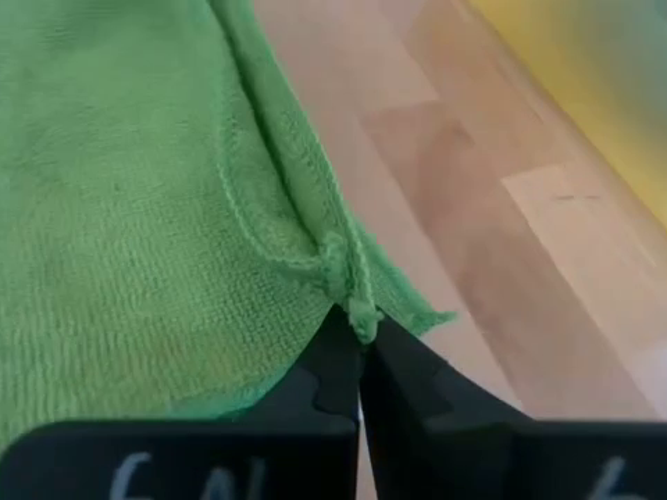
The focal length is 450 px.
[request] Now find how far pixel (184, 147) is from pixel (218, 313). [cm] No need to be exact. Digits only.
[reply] 7
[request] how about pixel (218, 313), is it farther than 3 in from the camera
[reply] Yes.
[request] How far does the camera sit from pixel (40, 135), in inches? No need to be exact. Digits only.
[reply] 6
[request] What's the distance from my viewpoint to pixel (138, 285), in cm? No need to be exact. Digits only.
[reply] 14
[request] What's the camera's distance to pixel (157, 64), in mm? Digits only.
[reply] 179
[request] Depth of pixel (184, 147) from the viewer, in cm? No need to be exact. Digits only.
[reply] 16
